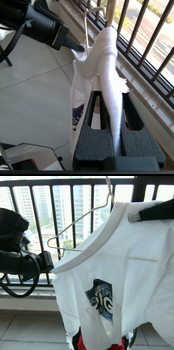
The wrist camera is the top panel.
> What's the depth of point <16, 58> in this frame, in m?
1.395 m
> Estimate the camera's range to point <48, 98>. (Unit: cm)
119.2 cm
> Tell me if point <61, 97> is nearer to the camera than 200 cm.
yes
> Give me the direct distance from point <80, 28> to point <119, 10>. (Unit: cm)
40.6 cm
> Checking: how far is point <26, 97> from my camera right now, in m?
1.183 m
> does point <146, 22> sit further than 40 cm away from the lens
yes
